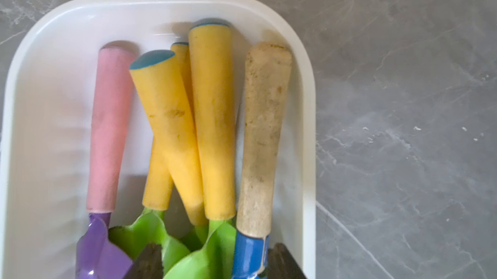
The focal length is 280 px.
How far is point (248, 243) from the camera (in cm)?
13.7
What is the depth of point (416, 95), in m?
0.189
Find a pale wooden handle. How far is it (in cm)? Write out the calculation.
Location: (268, 62)
Edges: (246, 235), (271, 43)
Size in the image = sqrt((271 - 246)^2 + (235 - 43)^2) = 194 px
True size: about 8.8 cm
Distance from the camera = focal length * true size / size in the image = 280 * 8.8 / 194 = 12.7 cm
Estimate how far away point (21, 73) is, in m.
0.154
